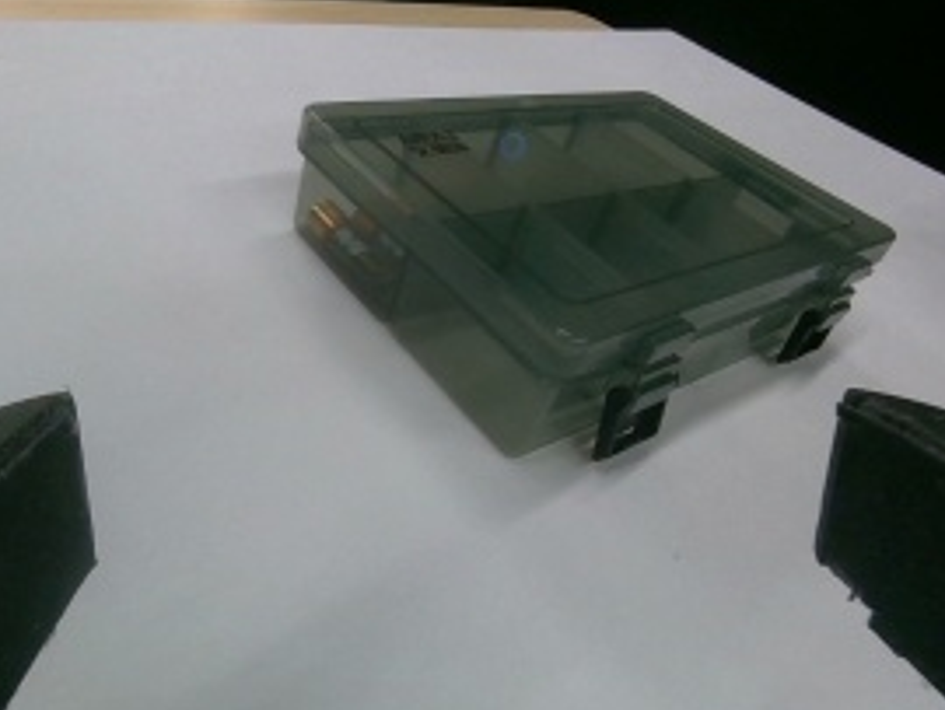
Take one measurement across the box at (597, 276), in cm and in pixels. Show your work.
Real span: about 19.6 cm
Opposite edges: (341, 276), (859, 276)
Span in pixels = 859 - 341 = 518 px
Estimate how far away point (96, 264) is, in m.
0.240
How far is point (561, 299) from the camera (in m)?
0.205
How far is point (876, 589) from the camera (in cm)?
8.1
